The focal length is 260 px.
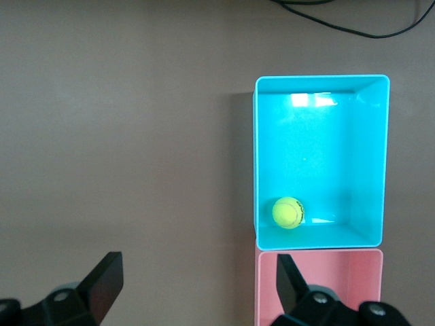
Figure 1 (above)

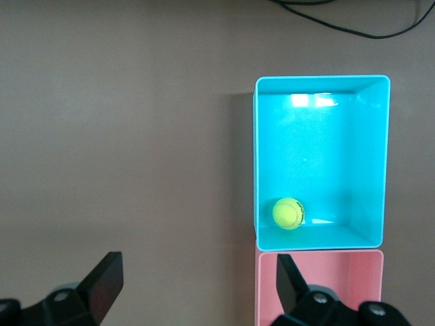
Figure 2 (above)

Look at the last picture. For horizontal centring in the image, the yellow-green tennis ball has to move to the left.
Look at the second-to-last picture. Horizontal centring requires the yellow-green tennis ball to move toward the left.
